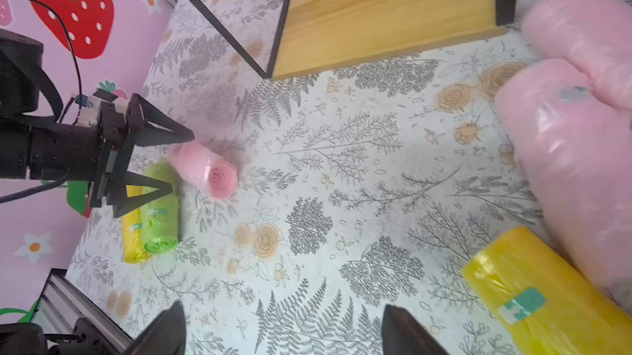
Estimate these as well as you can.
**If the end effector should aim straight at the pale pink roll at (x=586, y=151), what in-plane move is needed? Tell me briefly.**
Correction is 189 mm to the right and 17 mm up.

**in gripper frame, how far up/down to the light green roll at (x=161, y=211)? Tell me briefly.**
Move the gripper 157 mm down.

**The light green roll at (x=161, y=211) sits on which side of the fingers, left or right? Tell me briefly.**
Left!

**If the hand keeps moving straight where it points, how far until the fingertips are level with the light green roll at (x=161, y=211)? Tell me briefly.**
Roughly 288 mm.

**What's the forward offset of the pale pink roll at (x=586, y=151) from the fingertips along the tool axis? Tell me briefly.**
The pale pink roll at (x=586, y=151) is 99 mm ahead.

